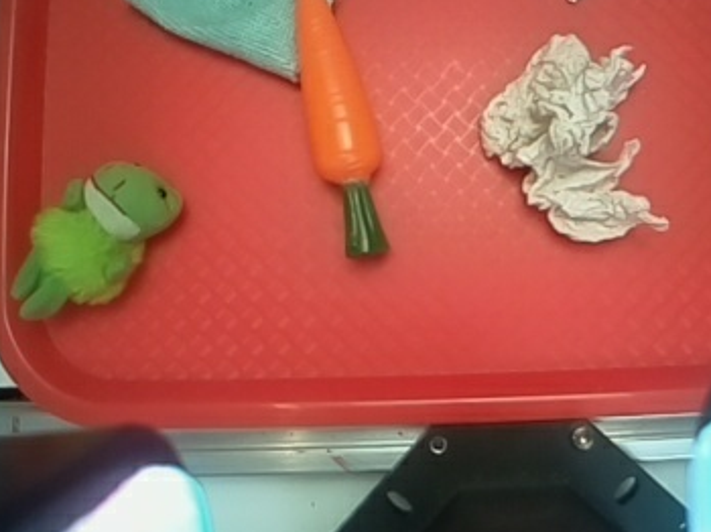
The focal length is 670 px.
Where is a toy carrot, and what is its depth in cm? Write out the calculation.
Position in the image: (336, 104)
Edge pixels: (307, 118), (371, 108)
Span in pixels = √((371 − 307)² + (118 − 108)²) = 65 px
Physical span ≈ 2.6 cm
Depth = focal length × physical span ÷ span in pixels = 670 × 2.6 ÷ 65 = 26.8 cm
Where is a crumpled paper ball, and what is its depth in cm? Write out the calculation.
Position in the image: (571, 135)
Edge pixels: (553, 37), (583, 242)
Span in pixels = √((583 − 553)² + (242 − 37)²) = 207 px
Physical span ≈ 8.5 cm
Depth = focal length × physical span ÷ span in pixels = 670 × 8.5 ÷ 207 = 27.5 cm
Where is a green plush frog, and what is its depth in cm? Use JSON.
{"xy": [94, 234], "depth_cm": 25.9}
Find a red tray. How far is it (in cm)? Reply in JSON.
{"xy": [447, 366], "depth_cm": 28.5}
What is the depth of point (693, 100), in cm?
29.6
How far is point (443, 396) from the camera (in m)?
0.270
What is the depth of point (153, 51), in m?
0.294
